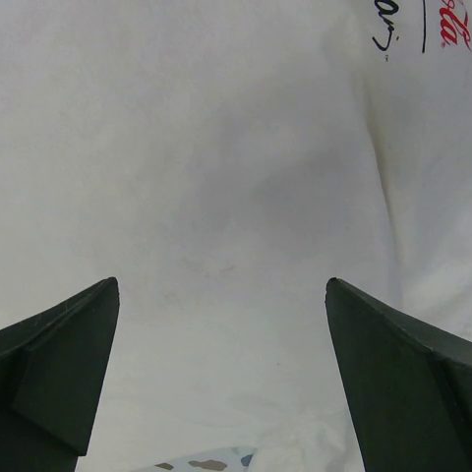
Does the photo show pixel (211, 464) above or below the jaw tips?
below
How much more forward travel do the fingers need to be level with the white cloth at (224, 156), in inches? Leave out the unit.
3.8
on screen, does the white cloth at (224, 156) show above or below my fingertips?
above
